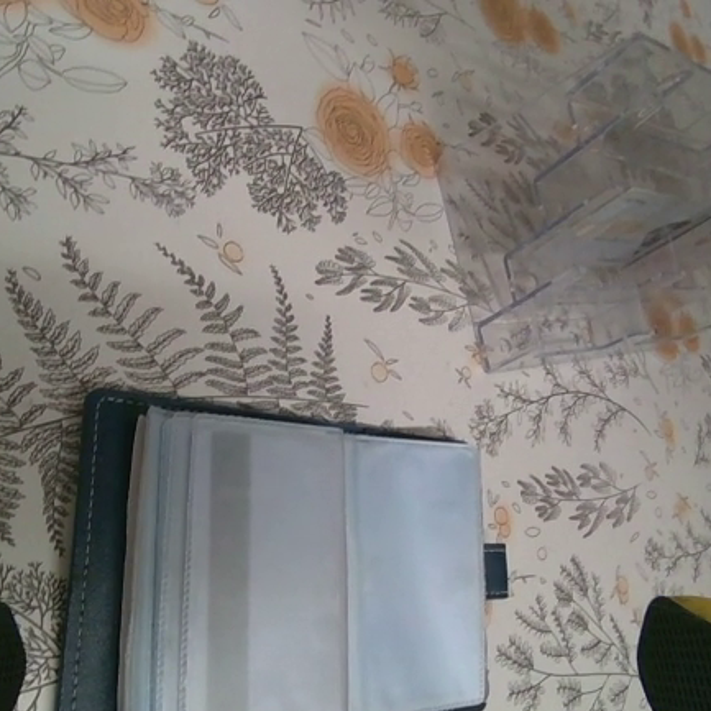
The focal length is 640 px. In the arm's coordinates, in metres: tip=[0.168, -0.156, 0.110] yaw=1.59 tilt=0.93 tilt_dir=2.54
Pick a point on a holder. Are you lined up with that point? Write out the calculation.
Holder: pixel (293, 610)
Where the gripper would land, going straight down: (103, 604)
Gap right in the picture ≈ 0.056 m
Gap up in the picture ≈ -0.003 m
Picture right, in the arm's axes = (cos(yaw), sin(yaw)) = (cos(1.59), sin(1.59)) = (-0.019, 1.000)
Picture up, in the arm's axes = (-sin(yaw), cos(yaw)) = (-1.000, -0.019)
Move = gap right × picture right + gap up × picture up = 0.056 × (-0.019, 1.000) + (-0.003) × (-1.000, -0.019) = (0.002, 0.056) m
New position = tip + move = (0.168, -0.156) + (0.002, 0.056) = (0.170, -0.100) m
Distance to move = √(0.002² + 0.056²) = 0.056 m
Lined up (within 0.02 m)? 0.056 ≥ 0.02, so no
